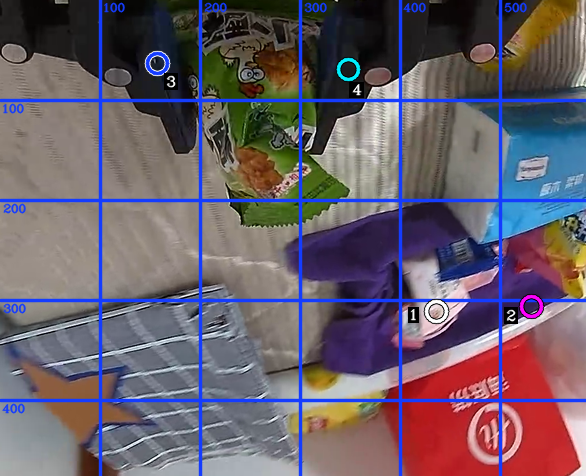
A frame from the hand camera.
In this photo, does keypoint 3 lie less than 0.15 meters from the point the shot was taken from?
Yes.
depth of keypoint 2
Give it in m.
0.395 meters.
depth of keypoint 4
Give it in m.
0.076 meters.
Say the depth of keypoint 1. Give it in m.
0.277 meters.
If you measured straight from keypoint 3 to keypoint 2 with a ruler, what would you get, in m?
0.497 meters.
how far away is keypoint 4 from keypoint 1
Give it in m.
0.248 meters.
